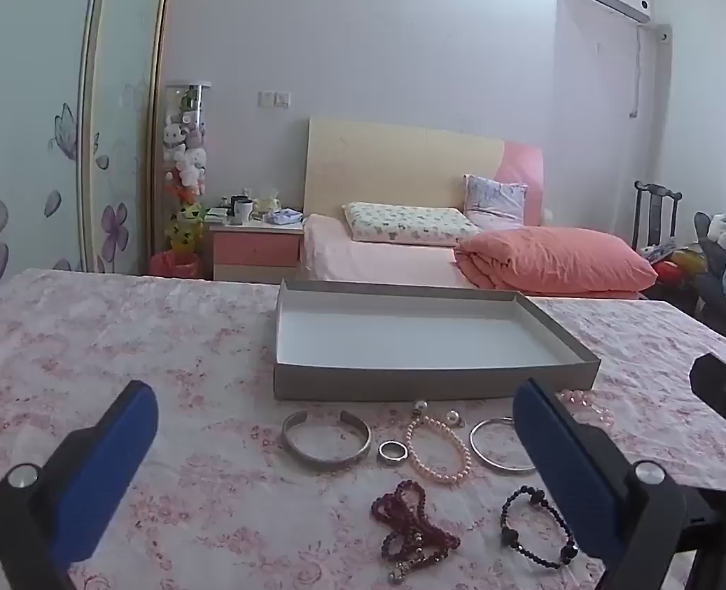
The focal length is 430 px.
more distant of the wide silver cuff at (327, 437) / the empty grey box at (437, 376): The empty grey box
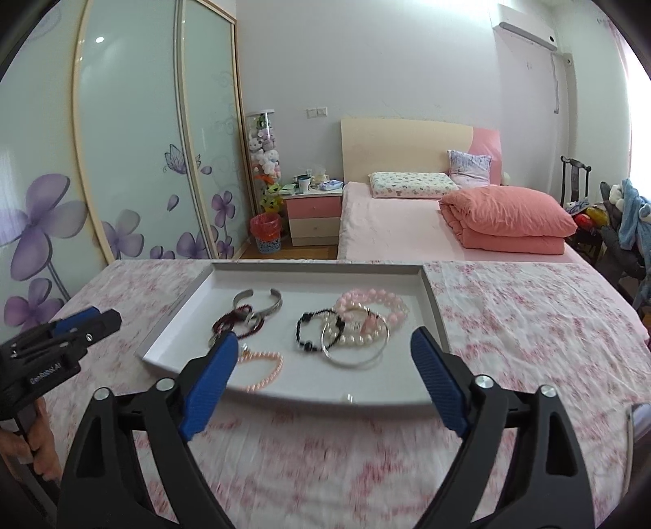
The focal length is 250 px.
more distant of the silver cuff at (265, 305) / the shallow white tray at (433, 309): The silver cuff
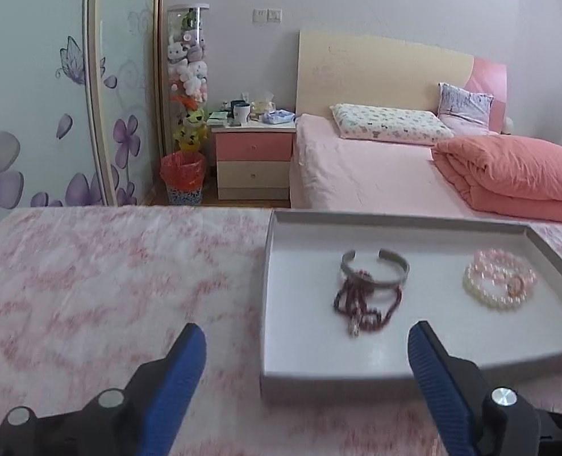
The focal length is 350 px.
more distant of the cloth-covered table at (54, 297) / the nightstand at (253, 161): The nightstand
